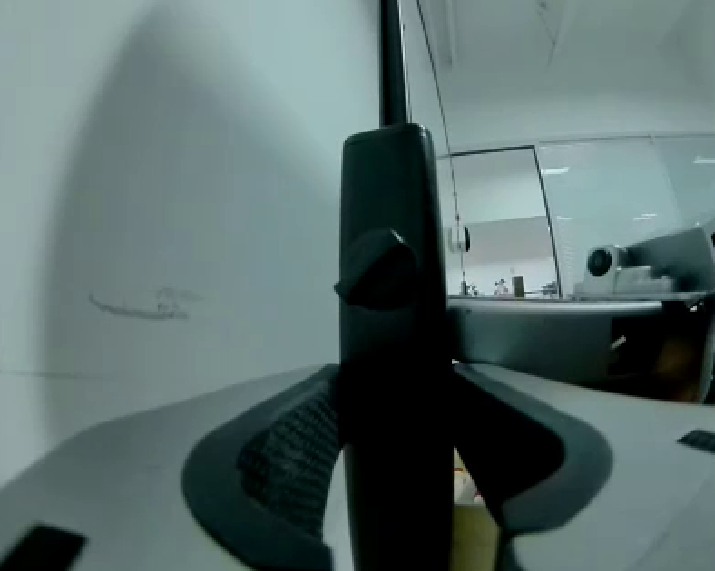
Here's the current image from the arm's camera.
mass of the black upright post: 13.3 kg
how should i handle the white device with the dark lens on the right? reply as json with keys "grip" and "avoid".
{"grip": "hold it gently by its white body", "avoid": "touching or scratching the lens"}
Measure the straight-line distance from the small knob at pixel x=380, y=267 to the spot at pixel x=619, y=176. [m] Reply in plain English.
My estimate is 2.76 m.
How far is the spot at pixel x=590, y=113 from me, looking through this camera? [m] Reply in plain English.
It's 1.54 m away.
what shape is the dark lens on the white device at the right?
round
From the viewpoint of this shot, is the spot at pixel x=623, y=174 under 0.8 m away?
Nope
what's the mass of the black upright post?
13.3 kg
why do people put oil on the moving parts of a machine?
oil cuts down friction, so the parts move smoothly and wear out more slowly.
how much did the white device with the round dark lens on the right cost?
i can't tell its price from the photo.
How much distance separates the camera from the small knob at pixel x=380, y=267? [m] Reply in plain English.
The small knob at pixel x=380, y=267 sits about 0.09 m away.
